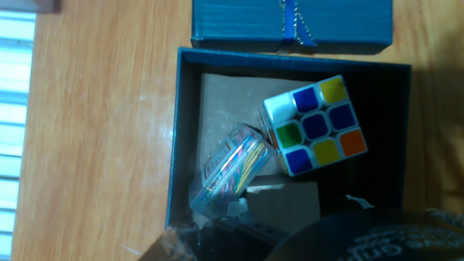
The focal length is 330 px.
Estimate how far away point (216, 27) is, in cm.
24.5
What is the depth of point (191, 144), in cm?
26.8
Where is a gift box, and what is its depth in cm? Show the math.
Pixel: (322, 26)
Opposite edges: (192, 27), (392, 27)
Size in pixels = 392 − 192 = 200 px
Real size ≈ 14.9 cm
Depth = focal length × real size ÷ size in pixels = 330 × 14.9 ÷ 200 = 24.6 cm
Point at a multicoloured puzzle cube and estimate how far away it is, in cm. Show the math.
Pixel: (308, 115)
Opposite edges: (299, 88), (326, 165)
Size in pixels = √((326 − 299)² + (165 − 88)²) = 82 px
Real size ≈ 5.4 cm
Depth = focal length × real size ÷ size in pixels = 330 × 5.4 ÷ 82 = 21.7 cm
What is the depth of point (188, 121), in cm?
25.1
